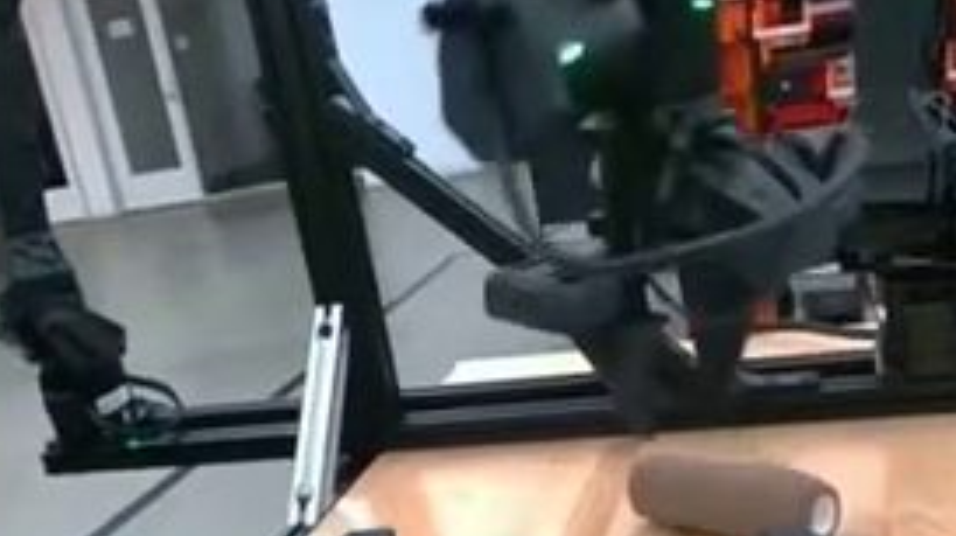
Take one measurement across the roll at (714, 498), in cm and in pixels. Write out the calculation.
Actual size ≈ 10.8 cm
Edges: (628, 489), (837, 511)
Size in the image = sqrt((837 - 628)^2 + (511 - 489)^2) = 210 px
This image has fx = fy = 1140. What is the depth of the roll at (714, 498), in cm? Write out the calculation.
Depth = focal length * actual size / size in the image = 1140 * 10.8 / 210 = 58.6 cm
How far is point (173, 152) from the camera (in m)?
5.156
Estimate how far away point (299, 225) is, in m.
0.742
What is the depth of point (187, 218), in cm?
526.9
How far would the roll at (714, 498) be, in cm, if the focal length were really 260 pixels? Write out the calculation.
Depth = focal length * actual size / size in the image = 260 * 10.8 / 210 = 13.4 cm
